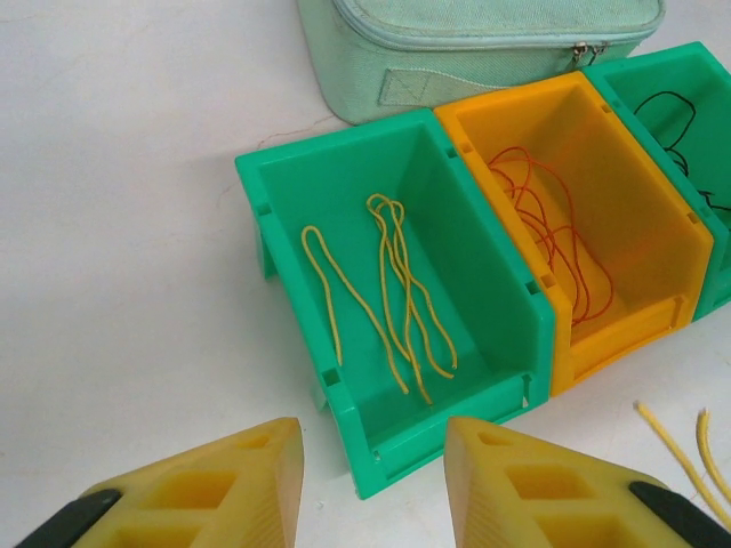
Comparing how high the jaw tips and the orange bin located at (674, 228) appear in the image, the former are lower.
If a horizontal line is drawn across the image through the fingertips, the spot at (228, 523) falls below it.
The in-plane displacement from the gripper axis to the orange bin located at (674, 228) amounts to 7.3 inches right and 0.8 inches down.
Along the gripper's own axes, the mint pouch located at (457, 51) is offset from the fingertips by 2.2 inches right, 3.0 inches up and 10.1 inches forward.
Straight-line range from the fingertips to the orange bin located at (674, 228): 10.4 inches.
